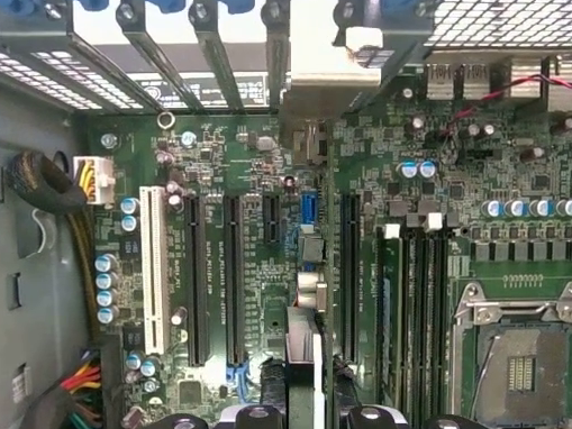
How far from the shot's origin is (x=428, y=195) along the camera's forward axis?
0.237 meters

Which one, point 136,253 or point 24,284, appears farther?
point 136,253

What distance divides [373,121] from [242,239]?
0.304 feet

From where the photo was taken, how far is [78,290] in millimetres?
227

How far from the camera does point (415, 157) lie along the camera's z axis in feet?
0.777

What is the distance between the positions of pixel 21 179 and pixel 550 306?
262 mm

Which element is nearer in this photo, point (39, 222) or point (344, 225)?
point (39, 222)

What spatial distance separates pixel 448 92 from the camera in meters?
0.220

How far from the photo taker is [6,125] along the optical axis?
0.172 metres

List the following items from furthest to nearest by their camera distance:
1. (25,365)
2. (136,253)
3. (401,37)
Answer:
(136,253)
(25,365)
(401,37)

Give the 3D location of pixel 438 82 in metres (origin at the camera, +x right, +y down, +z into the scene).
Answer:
(0.075, -0.064, 0.220)

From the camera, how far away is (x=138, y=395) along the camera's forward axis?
234 millimetres

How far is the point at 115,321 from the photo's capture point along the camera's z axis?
232 millimetres

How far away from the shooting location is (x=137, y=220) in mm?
228

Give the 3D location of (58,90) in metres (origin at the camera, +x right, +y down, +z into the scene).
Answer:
(-0.094, -0.051, 0.183)

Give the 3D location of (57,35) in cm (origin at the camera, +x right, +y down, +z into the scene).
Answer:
(-6.4, -5.0, 12.5)

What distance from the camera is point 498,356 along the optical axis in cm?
23.7

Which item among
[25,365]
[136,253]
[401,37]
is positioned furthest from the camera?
[136,253]

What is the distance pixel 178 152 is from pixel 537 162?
0.625 feet

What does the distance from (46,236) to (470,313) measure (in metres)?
0.215

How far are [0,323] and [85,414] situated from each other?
0.064 m

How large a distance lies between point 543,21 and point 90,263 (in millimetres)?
231

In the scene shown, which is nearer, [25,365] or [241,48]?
[241,48]
